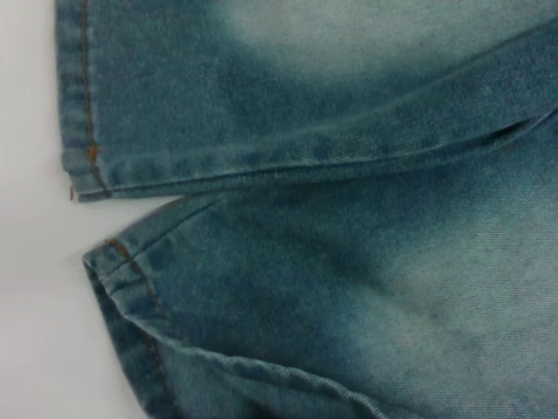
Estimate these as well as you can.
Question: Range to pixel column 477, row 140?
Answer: Approx. 23.8 cm

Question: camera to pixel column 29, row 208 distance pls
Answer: Approx. 25.4 cm

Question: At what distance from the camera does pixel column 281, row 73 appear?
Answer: Approx. 25.6 cm

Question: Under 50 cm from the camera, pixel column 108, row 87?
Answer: Yes

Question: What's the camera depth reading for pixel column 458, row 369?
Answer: Approx. 23.1 cm

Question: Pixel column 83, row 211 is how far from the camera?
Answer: Approx. 25.3 cm

